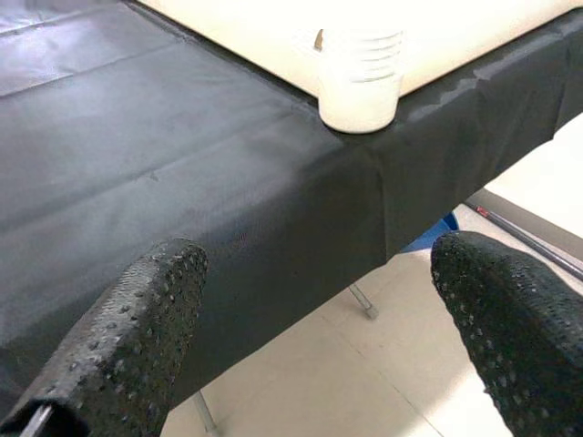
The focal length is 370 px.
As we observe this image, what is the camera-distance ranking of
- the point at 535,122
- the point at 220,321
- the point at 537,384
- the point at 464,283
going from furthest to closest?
the point at 535,122
the point at 220,321
the point at 464,283
the point at 537,384

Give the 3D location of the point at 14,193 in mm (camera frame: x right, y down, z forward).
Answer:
(-199, -16, 253)

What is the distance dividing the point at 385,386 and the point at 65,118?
0.823m

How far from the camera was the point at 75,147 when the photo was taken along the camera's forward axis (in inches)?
11.27

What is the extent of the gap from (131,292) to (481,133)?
1.167ft

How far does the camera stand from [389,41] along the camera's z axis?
0.223 meters

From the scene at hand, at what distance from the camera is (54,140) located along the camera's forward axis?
0.295 meters

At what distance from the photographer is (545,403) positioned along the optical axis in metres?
0.061

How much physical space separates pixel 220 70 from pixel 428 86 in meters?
0.197

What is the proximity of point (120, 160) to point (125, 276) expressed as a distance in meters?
0.228

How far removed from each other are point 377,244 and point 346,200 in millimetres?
66

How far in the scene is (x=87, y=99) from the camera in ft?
1.109

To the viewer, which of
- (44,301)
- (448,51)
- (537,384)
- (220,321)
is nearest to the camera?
(537,384)

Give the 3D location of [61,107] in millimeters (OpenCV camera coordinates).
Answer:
(-215, -99, 330)

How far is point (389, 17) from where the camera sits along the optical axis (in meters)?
0.214

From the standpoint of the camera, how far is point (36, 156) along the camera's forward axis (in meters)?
0.282

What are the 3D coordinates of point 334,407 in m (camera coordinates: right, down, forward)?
(0.085, 0.431, 0.819)

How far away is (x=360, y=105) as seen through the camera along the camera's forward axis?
243 millimetres

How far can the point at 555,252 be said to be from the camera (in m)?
1.035

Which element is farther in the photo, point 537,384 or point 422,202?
point 422,202

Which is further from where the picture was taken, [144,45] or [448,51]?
[144,45]

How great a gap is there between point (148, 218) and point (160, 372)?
178mm

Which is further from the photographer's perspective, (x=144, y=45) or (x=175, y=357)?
(x=144, y=45)
